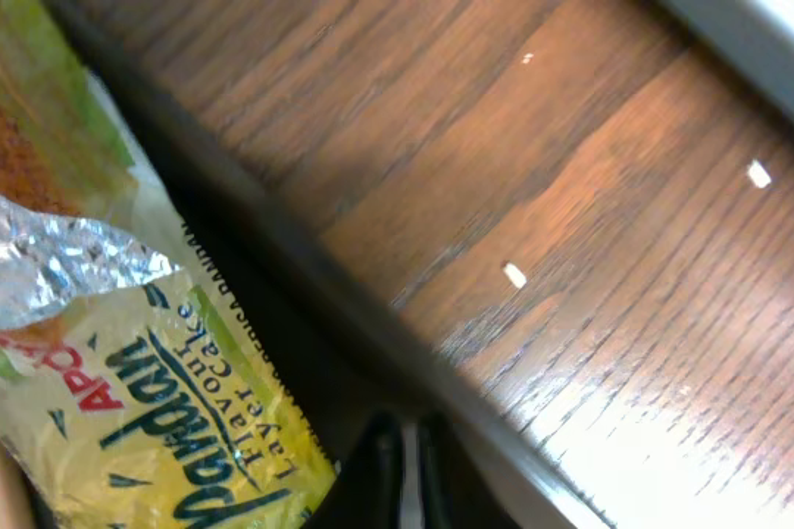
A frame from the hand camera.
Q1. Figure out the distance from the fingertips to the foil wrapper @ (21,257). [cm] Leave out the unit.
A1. 7.0

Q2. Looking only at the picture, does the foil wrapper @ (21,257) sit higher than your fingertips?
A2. yes

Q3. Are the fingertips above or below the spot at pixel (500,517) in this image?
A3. above

